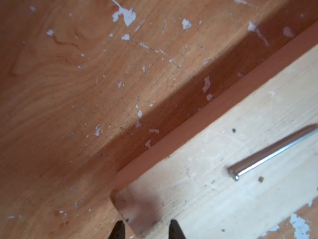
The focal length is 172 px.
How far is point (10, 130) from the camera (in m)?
0.136
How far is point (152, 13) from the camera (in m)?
0.128
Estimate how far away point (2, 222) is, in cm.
14.6
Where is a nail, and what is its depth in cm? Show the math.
Pixel: (275, 150)
Edges: (229, 175), (317, 123)
Size in pixels = √((317 - 229)² + (175 - 123)²) = 102 px
Physical size ≈ 6.0 cm
Depth = focal length · physical size / size in pixels = 172 · 6.0 / 102 = 10.1 cm
